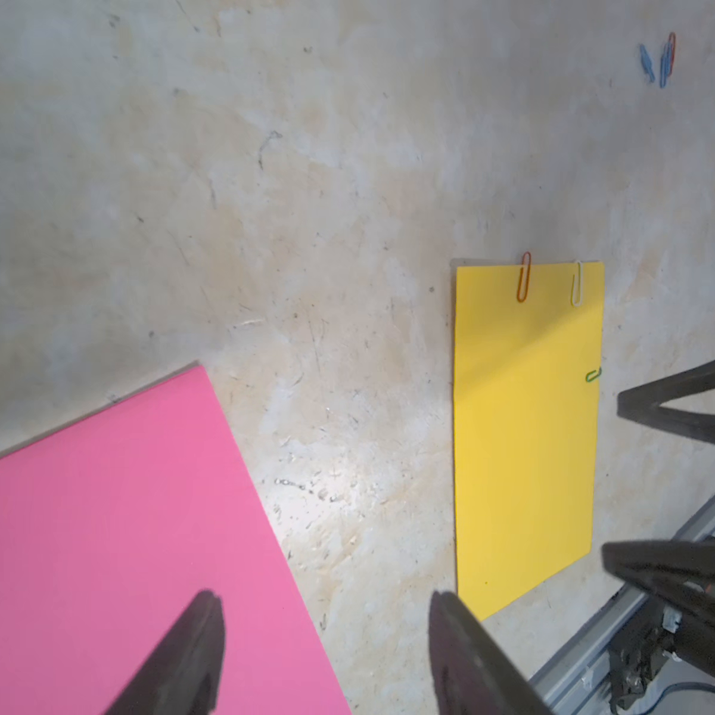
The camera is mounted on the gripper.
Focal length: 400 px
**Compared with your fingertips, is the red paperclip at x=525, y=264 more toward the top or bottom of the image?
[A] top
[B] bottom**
A

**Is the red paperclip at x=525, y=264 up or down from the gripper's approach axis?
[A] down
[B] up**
B

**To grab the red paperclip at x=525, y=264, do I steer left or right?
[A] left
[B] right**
B

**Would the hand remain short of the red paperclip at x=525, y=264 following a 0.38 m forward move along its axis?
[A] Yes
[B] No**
B

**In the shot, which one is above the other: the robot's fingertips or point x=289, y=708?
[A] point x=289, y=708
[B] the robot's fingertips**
B

